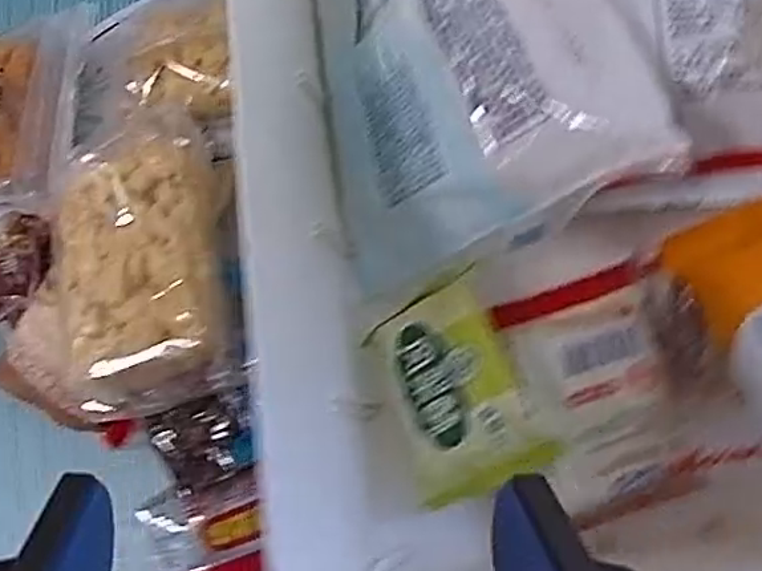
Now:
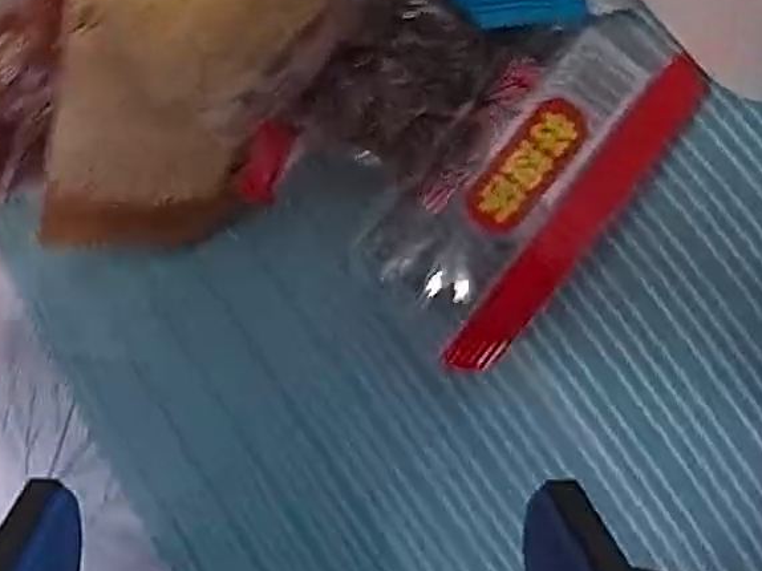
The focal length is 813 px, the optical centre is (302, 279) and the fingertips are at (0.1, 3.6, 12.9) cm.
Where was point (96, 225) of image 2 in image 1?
[23, 389]
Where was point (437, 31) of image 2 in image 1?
[213, 433]
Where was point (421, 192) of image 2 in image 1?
[181, 504]
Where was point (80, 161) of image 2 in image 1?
[27, 355]
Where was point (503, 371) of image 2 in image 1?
out of view
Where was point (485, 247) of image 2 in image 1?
[200, 550]
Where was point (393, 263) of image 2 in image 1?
[154, 529]
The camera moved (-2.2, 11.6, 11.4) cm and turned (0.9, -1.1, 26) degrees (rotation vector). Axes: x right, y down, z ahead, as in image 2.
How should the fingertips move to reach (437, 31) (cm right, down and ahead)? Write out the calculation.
Match in image 1: (213, 433)
Lens distortion: small
Corrected for the turn = (213, 433) rotated by (-0.9, 1.1, -26) degrees = (307, 466)
Parallax in y = 466 - 31 = 435 px
Pixels from centre = 466 - 279 = 187 px
Depth = (focal length * move down - pixels from centre * move ahead) / parallax = (813 * 11.6 - 187 * 11.4) / 435 = (9430.8 - 2131.8) / 435 = 7299 / 435 = 16.8 cm
Right of the camera ~ 2.9 cm
Down from the camera ~ -5.3 cm
Offset = (right, down, depth) - fingertips = (2.9, -5.3, 16.8) - (0.1, 3.6, 12.9) = (2.8, -8.9, 3.9) cm
Between the fingers? no
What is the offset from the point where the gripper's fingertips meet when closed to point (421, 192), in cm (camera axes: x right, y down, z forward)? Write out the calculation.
Match in image 1: (181, 504)
Lens distortion: small
Corrected for the turn = (181, 504) rotated by (-0.9, 1.1, -26) degrees = (310, 544)
Parallax in y = 544 - 192 = 352 px
Pixels from centre = 544 - 279 = 265 px
Depth = (focal length * move down - pixels from centre * move ahead) / parallax = (813 * 11.6 - 265 * 11.4) / 352 = (9430.8 - 3021) / 352 = 6409.8 / 352 = 18.2 cm
Right of the camera = (x - centre x) * depth / focal length = (421 - 302) * 18.2 / 813 = 2.7 cm
Down from the camera = (y - centre y) * depth / focal length = (192 - 279) * 18.2 / 813 = -1.9 cm
Offset = (right, down, depth) - fingertips = (2.7, -1.9, 18.2) - (0.1, 3.6, 12.9) = (2.6, -5.5, 5.3) cm
Between the fingers? no
